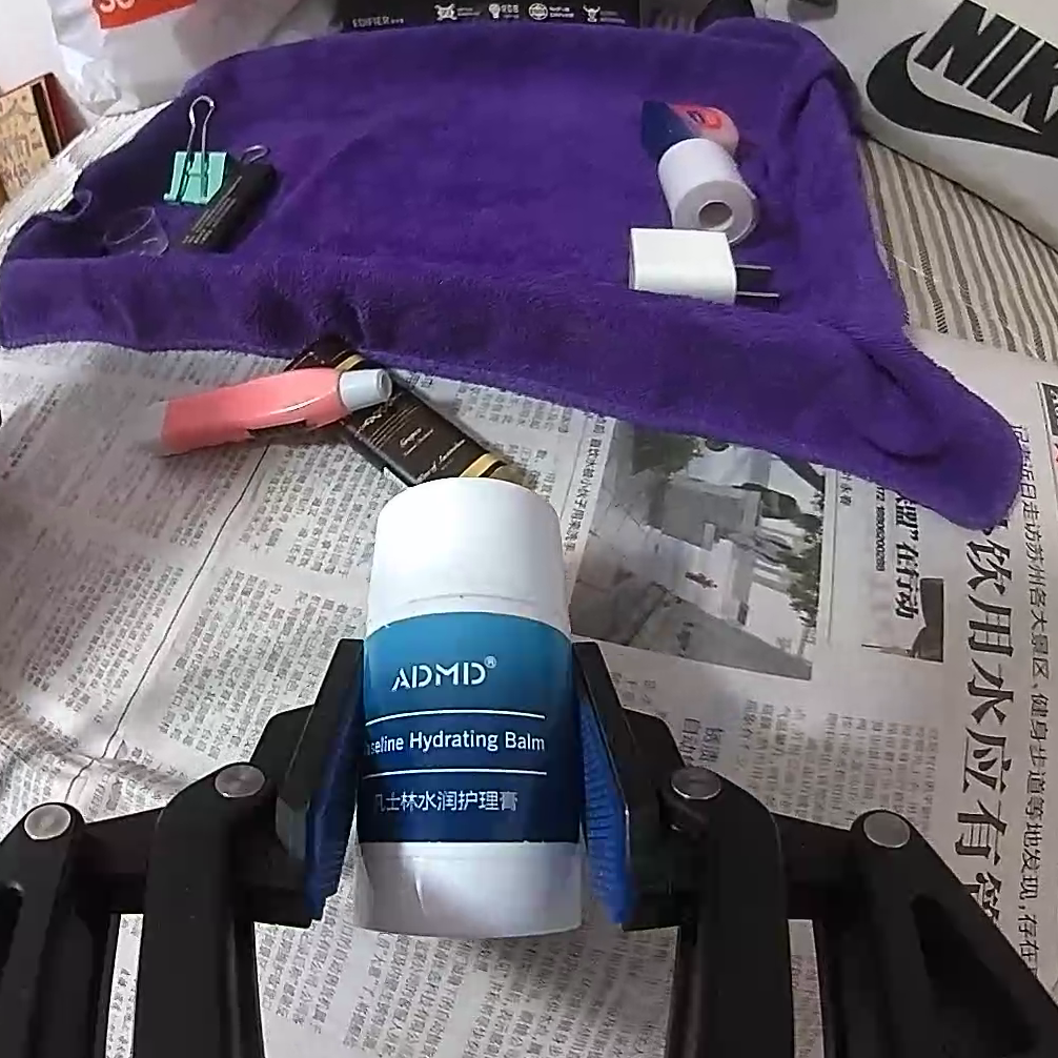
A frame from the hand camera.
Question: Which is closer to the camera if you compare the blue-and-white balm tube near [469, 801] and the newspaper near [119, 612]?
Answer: the blue-and-white balm tube

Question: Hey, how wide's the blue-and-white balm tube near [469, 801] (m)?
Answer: 0.033 m

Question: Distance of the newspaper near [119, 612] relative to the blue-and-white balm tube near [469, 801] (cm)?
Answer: 12.9 cm

